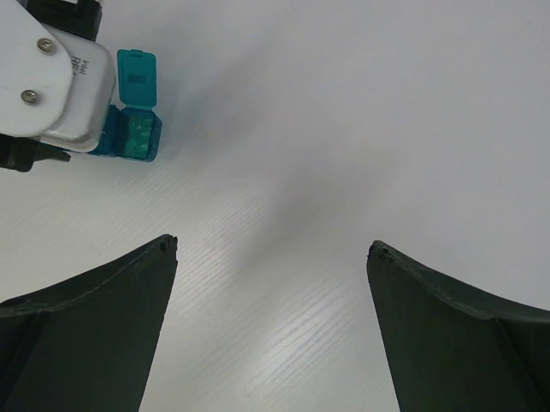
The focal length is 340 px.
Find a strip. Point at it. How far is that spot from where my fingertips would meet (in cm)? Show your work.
Where the fingertips would meet: pixel (269, 246), depth ≈ 14.9 cm
Strip: pixel (133, 129), depth ≈ 26.2 cm
Forward = object depth - fingertip depth = 26.2 - 14.9 = 11.3 cm
Right of the fingertips ≈ -10.9 cm
Down from the fingertips ≈ -7.8 cm
Distance = √(forward² + right² + down²) = √(11.3² + (-10.9)² + (-7.8)²) = 17.5 cm
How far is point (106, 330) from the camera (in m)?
0.091
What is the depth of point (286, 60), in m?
0.300
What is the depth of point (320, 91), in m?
0.299
